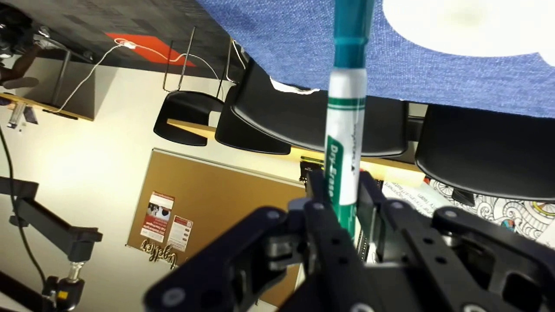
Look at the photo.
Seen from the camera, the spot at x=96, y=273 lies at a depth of 11.2 feet.
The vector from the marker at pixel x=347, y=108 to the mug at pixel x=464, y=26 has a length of 0.2 feet.
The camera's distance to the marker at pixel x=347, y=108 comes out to 0.5 feet.
